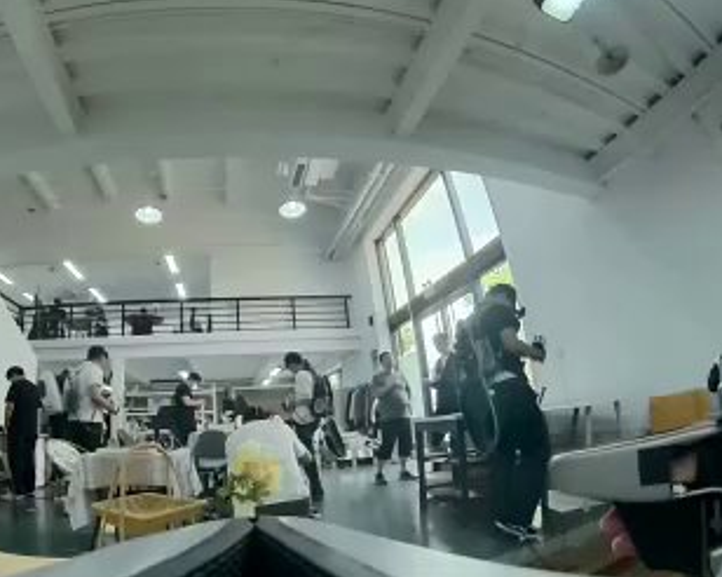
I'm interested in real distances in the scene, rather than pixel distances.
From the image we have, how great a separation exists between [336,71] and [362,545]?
2189mm

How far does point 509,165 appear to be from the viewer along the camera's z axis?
252.4 centimetres

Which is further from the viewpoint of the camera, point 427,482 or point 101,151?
point 427,482

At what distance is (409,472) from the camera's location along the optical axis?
4.079 m

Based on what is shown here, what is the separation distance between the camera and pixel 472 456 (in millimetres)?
2495

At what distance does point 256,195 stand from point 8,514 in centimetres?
570.5

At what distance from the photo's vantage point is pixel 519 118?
2456mm

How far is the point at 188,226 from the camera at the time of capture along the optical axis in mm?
5346

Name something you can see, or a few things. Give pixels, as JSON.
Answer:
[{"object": "basket", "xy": [144, 517]}]

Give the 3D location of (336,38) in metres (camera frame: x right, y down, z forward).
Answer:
(-0.053, -1.258, 1.675)

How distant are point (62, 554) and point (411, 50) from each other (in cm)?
346.1

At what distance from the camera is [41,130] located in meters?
1.382

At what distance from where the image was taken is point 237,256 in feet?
18.193

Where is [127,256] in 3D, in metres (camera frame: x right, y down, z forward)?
(-3.609, -0.629, 4.811)

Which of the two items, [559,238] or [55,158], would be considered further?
[559,238]

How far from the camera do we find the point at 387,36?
1725 millimetres

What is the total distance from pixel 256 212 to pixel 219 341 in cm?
235.3
